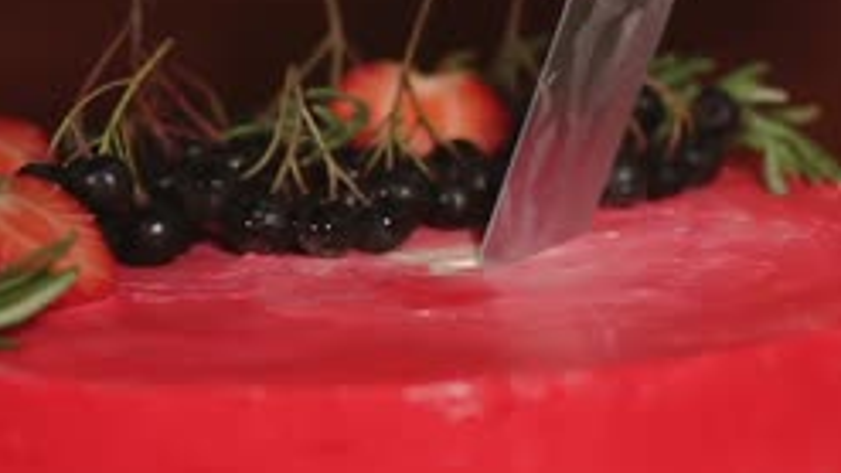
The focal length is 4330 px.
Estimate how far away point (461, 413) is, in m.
0.706
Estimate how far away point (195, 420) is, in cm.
70.6
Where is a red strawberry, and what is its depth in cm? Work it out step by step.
Location: (430, 107)
Endpoints: (342, 90), (512, 124)
Span in pixels = sqrt((512 - 342)^2 + (124 - 90)^2) = 173 px
Real span ≈ 3.4 cm
Distance = focal length * real span / span in pixels = 4330 * 3.4 / 173 = 85.1 cm
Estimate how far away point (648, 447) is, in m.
0.720
